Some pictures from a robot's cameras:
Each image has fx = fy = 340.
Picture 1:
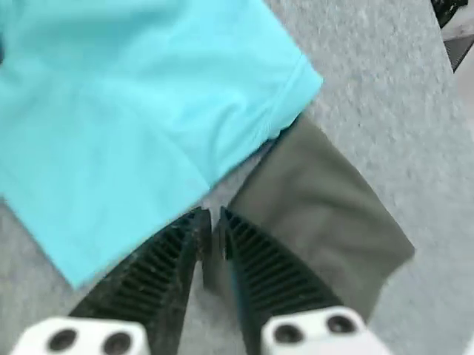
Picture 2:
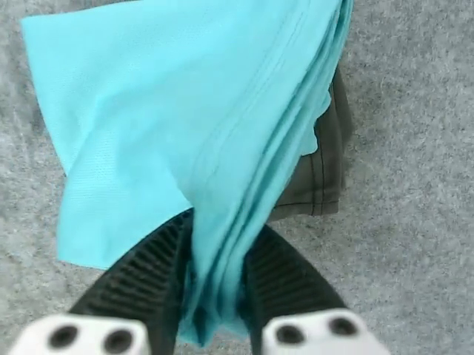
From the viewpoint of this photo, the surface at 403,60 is 230 mm away.
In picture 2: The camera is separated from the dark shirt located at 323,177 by 232 mm.
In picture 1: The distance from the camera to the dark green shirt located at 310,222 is 268 mm.
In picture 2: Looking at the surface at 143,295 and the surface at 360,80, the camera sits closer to the surface at 143,295.
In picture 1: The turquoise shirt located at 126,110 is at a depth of 209 mm.
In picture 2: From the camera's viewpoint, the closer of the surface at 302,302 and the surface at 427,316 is the surface at 302,302.
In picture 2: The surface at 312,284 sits 92 mm from the camera.
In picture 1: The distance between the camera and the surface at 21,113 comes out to 186 mm.
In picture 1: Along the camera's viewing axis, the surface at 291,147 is 266 mm out.
